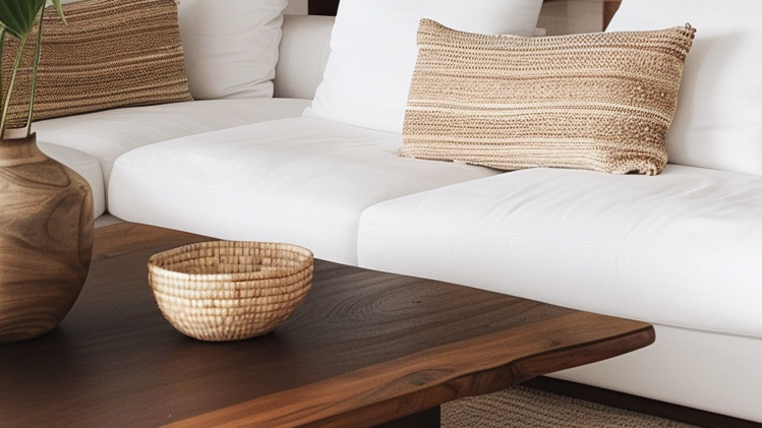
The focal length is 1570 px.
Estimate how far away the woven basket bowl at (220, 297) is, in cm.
234.2
